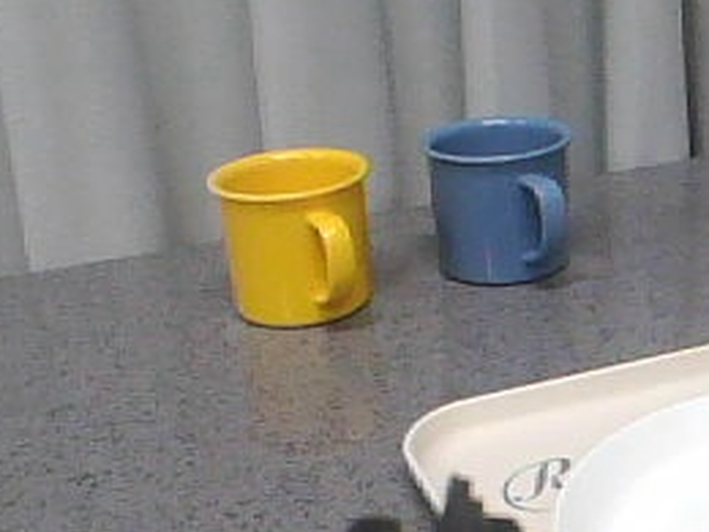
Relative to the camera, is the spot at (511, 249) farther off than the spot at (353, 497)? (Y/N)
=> Y
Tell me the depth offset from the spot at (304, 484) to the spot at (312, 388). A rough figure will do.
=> ~8 centimetres
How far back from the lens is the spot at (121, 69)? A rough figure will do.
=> ~73 centimetres
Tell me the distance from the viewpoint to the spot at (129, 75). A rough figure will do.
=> ~74 centimetres
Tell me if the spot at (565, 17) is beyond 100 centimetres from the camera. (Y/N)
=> N
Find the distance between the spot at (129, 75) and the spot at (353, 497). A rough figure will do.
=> ~34 centimetres
